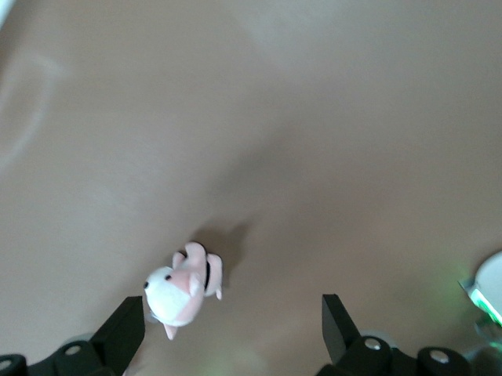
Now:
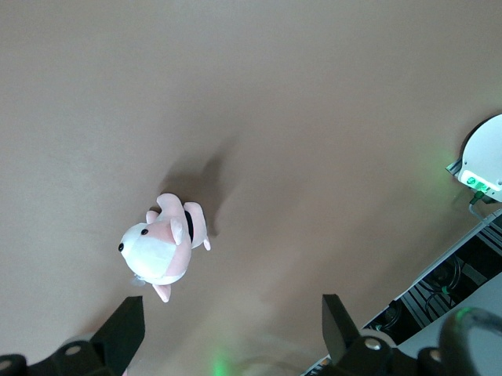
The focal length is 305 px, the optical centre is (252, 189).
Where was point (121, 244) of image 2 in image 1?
[146, 283]
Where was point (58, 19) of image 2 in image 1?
[146, 97]
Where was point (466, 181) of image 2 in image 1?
[475, 300]
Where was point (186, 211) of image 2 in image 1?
[207, 263]
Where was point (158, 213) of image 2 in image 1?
[184, 257]
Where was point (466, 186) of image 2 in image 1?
[474, 305]
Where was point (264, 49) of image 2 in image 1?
[305, 149]
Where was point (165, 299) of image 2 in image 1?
[171, 337]
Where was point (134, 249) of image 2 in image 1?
[156, 290]
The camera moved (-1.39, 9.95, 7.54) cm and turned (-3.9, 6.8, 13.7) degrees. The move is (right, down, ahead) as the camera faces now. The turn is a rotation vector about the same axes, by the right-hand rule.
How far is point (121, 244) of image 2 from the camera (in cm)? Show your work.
Same point in image 1: (146, 283)
Lens distortion: small
Without the rotation = (146, 283) rotated by (3.9, -6.8, -13.7) degrees = (131, 292)
Disparity in y = 292 - 244 = 48 px
Pixels from centre = 292 - 189 = 103 px
Depth = (focal length × move down - pixels from centre × move ahead) / disparity = (305 × 9.95 - 103 × 7.54) / 48 = (3034.75 - 776.62) / 48 = 2258.13 / 48 = 47.0 cm
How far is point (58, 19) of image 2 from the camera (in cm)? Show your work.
Same point in image 1: (146, 97)
Lens distortion: small
Without the rotation = (146, 97) rotated by (3.9, -6.8, -13.7) degrees = (78, 103)
Disparity in y = 103 - 19 = 84 px
Pixels from centre = 103 - 189 = -86 px
Depth = (focal length × move down - pixels from centre × move ahead) / disparity = (305 × 9.95 - (-86) × 7.54) / 84 = (3034.75 - (-648.44)) / 84 = 3683.19 / 84 = 43.8 cm
